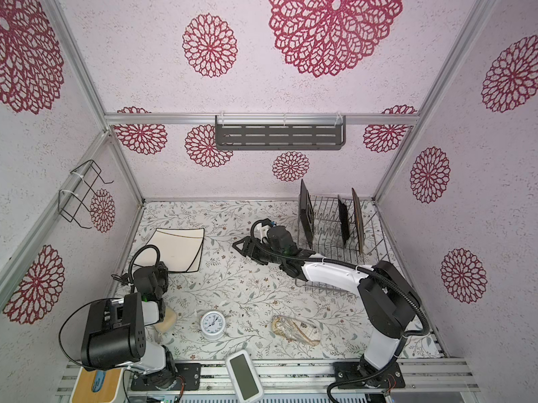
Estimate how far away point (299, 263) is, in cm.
66.5
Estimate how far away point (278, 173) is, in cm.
117.4
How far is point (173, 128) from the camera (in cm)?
98.6
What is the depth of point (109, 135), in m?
0.955
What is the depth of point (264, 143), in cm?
94.8
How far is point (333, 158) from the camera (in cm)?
111.0
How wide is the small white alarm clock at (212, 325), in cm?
8.6
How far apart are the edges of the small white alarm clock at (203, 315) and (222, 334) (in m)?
0.089
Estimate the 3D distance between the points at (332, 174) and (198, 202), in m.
0.653
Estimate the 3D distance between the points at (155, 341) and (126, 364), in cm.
34.2
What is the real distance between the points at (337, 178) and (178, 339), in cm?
96.9
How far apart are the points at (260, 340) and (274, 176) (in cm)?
71.4
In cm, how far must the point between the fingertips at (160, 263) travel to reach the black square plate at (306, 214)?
57.3
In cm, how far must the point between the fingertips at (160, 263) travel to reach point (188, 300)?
17.2
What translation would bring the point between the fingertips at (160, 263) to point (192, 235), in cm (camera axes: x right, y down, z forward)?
8.6, -9.8, 13.8
